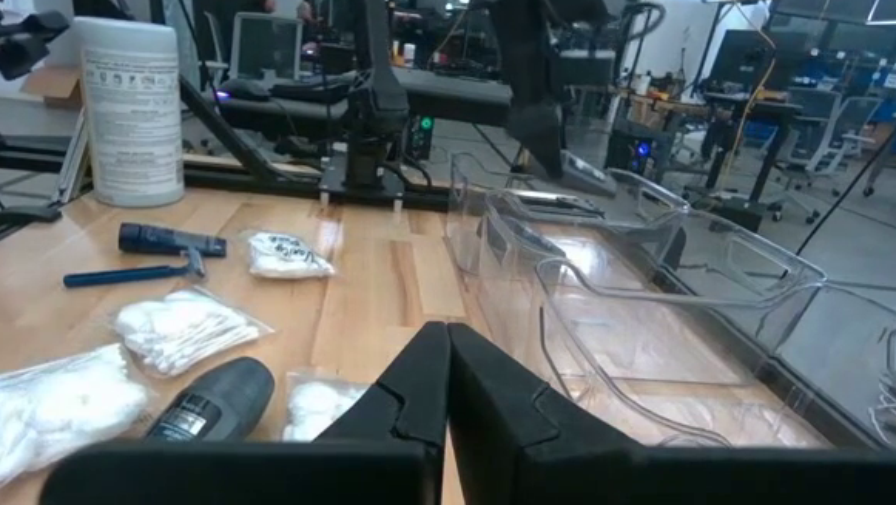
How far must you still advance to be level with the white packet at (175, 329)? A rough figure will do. 224 mm.
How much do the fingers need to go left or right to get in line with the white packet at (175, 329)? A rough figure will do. Left: 179 mm.
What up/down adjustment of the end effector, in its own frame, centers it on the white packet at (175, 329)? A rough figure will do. Down: 122 mm.
